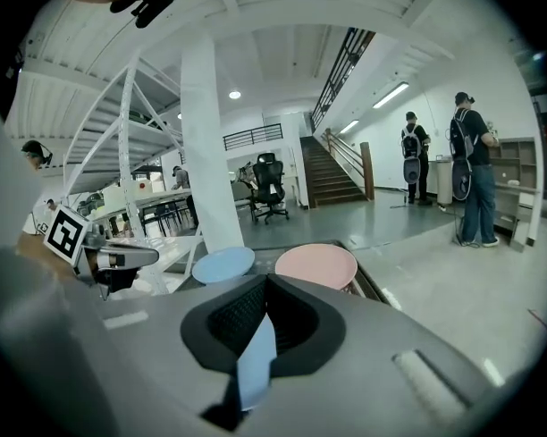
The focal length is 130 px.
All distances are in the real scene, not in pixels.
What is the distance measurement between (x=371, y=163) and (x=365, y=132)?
7.363ft

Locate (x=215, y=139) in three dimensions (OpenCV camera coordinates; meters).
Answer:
(-0.434, -0.585, 0.861)

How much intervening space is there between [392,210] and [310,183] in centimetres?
156.1

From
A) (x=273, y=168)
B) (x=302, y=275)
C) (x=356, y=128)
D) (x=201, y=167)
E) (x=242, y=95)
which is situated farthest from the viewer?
(x=242, y=95)

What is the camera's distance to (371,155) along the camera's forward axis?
3.589m

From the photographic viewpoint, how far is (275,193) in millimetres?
2163

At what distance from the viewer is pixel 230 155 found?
588.5cm

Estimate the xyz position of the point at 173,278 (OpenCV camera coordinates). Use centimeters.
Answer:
(-106.8, 67.1, 120.6)

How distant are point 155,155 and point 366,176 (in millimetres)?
3483

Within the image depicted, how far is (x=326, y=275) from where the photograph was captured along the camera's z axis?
0.392 metres

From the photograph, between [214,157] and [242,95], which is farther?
[242,95]

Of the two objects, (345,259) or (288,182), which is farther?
(288,182)

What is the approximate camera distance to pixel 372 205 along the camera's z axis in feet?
7.178

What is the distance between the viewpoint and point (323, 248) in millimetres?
501

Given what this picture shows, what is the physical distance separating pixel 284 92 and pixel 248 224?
670.9 cm

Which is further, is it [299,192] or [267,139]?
[267,139]

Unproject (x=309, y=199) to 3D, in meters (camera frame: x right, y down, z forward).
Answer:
(0.742, -0.379, 2.683)

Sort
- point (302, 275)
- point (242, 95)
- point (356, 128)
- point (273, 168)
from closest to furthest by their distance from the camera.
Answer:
point (302, 275) → point (273, 168) → point (356, 128) → point (242, 95)

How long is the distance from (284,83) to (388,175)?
596.6 centimetres

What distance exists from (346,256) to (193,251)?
930mm

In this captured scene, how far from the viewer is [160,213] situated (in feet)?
8.711

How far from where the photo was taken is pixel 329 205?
2.721m

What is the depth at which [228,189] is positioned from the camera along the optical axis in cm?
102.1
